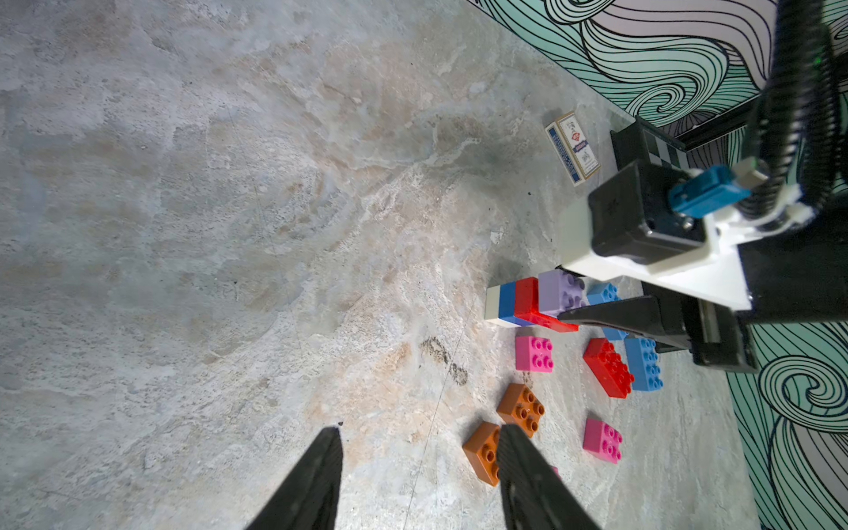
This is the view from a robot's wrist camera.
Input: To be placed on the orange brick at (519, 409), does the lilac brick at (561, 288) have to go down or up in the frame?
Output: down
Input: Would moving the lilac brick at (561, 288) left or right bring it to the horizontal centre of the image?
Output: left
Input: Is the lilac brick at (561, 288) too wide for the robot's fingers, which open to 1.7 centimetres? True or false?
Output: True.
